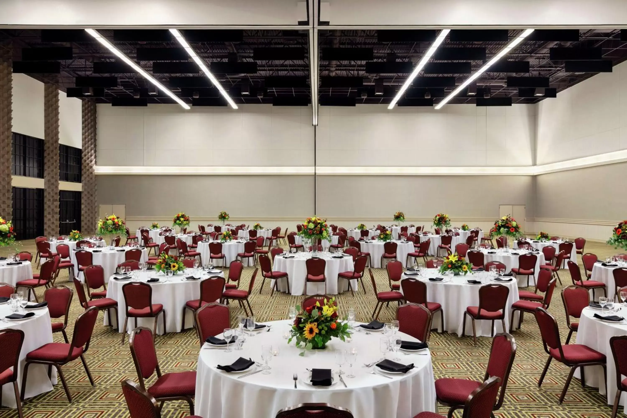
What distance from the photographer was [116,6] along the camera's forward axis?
8.48 meters

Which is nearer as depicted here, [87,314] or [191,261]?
[87,314]

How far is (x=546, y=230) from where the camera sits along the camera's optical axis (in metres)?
22.2

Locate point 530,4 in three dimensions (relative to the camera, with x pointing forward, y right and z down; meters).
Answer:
(8.39, 4.58, -4.32)

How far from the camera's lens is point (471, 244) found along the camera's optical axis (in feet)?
43.9

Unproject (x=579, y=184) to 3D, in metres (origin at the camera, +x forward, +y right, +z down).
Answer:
(19.48, 13.04, -1.19)

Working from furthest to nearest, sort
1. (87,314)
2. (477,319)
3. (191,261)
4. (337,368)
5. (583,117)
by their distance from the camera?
(583,117), (191,261), (477,319), (87,314), (337,368)

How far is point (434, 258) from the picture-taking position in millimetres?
14172

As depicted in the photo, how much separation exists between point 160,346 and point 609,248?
18.5 meters

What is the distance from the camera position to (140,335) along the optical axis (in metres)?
3.47

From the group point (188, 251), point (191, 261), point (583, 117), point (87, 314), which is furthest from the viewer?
point (583, 117)

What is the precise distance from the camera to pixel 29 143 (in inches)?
737

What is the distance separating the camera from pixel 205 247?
12844mm

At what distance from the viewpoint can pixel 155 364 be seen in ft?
12.1

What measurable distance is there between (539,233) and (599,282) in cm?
708

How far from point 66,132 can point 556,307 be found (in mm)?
23169

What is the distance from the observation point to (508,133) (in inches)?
898

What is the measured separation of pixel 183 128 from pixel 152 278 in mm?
17879

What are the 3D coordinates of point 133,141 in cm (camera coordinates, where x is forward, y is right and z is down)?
(2289, -1042, -390)

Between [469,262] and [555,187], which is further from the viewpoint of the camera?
[555,187]

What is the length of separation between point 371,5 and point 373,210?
598 inches

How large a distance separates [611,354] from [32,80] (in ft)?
75.3

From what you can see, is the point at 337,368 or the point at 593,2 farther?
the point at 593,2
